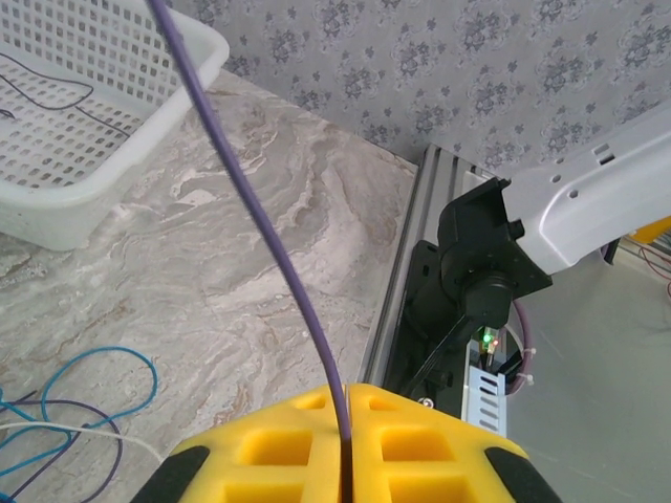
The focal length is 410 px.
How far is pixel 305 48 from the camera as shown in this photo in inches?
22.45

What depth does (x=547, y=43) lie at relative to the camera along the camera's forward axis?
0.490 metres

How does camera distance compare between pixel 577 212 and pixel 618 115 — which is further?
pixel 618 115

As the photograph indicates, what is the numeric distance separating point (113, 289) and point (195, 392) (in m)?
0.103

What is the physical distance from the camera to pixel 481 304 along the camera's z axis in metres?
0.292

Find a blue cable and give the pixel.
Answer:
(114,348)

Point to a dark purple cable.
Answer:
(299,293)

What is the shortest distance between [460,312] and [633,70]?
40.1 cm

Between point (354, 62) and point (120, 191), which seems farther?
point (354, 62)

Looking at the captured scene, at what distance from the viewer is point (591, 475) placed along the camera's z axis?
36.2cm

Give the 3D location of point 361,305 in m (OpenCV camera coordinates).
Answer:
(0.019, 0.050, 0.387)

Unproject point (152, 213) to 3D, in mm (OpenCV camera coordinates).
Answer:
(-169, -35, 368)

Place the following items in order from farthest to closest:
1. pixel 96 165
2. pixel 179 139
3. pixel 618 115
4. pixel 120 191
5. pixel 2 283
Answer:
pixel 618 115 → pixel 179 139 → pixel 96 165 → pixel 120 191 → pixel 2 283

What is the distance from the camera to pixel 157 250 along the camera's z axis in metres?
0.347

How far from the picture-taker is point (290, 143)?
1.636 ft

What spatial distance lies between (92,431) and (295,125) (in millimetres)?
396

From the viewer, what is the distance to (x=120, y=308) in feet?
1.005

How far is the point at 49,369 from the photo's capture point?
0.266 m

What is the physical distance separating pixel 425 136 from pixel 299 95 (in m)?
0.199
